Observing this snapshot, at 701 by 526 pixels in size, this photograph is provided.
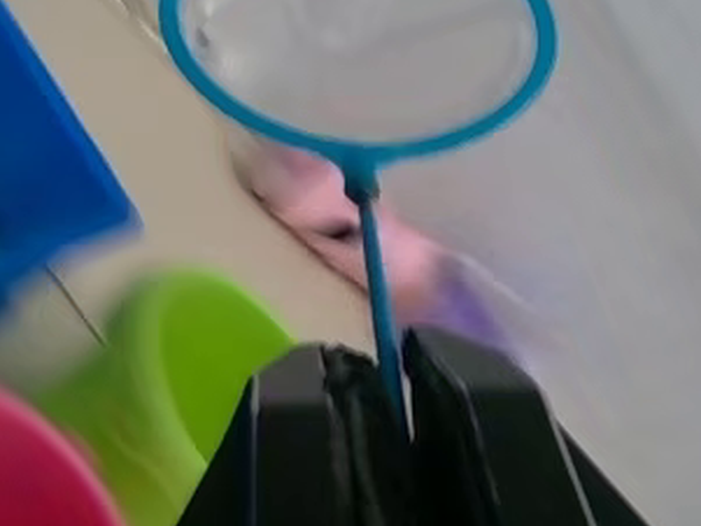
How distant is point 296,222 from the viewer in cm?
60.3

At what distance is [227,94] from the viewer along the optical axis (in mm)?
169

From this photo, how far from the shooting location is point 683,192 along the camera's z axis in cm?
72.2

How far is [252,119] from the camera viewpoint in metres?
0.17

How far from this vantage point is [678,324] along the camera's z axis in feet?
2.47

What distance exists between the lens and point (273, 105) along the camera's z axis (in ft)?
0.55

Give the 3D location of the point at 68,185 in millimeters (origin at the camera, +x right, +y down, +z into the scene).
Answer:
(-110, -30, 348)

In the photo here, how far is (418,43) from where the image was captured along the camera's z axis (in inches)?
7.27

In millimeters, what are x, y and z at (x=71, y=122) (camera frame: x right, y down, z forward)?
(-108, -54, 346)

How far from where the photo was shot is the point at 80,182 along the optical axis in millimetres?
347

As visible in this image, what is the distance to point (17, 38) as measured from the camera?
0.34 m

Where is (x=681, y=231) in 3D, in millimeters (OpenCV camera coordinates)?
(254, -23, 731)
